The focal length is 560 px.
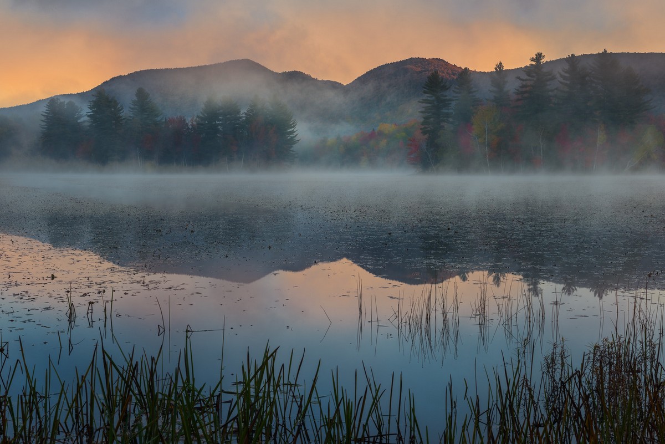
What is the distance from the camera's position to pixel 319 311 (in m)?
9.01

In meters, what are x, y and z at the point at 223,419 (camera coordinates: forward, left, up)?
(5.01, 0.99, -1.79)

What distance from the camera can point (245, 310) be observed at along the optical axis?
906 cm

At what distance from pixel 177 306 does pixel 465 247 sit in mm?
8887

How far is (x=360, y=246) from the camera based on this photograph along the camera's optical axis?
15797 mm

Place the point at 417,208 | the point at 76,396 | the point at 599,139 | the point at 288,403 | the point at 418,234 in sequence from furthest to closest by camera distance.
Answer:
the point at 599,139 > the point at 417,208 > the point at 418,234 > the point at 288,403 > the point at 76,396

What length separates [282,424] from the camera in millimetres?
4723

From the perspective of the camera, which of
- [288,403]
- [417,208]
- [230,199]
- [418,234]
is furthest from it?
[230,199]

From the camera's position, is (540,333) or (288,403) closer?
(288,403)

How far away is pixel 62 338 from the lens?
24.3 feet

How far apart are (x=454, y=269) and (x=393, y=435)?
7.93 meters

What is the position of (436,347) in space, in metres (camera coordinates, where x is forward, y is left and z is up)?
(7.24, -1.35, -1.64)

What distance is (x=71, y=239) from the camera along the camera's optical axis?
16.8 m

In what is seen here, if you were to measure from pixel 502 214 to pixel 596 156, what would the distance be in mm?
55546

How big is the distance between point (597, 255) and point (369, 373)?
968 centimetres

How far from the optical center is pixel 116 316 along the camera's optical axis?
8.44 meters

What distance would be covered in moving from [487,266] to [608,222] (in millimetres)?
10163

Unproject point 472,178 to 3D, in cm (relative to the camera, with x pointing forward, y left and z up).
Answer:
(7175, -1808, 566)

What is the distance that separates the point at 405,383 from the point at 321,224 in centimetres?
1508

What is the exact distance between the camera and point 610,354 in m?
6.03

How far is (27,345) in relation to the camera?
7.11 m

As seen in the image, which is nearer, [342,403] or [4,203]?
[342,403]

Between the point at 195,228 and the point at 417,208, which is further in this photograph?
the point at 417,208
